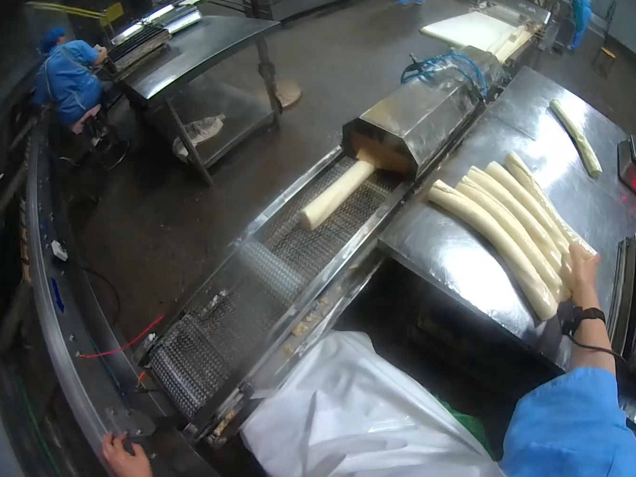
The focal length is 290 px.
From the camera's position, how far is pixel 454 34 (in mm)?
963

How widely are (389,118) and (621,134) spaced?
3.812 feet

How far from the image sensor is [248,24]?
1.26 meters

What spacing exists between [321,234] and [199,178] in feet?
4.85

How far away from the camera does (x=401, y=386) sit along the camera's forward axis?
496mm

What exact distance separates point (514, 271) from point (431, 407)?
312 millimetres

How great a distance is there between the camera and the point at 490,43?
0.95 metres

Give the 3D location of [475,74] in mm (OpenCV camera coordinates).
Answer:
(466, -512, 694)

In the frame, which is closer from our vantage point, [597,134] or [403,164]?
[403,164]

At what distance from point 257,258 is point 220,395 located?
0.935 feet

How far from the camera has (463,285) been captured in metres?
0.84

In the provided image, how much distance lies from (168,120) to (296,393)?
6.821 feet

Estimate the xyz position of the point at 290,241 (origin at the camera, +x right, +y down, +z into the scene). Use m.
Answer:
(-0.057, 0.006, 0.607)

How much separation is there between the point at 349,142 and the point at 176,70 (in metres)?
1.02

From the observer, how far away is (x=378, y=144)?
626mm

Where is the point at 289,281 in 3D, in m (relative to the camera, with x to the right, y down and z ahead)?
(-0.057, 0.082, 0.561)

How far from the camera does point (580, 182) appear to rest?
1.941 feet

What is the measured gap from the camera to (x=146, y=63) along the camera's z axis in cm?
114.0

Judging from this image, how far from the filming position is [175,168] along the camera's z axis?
5.916ft
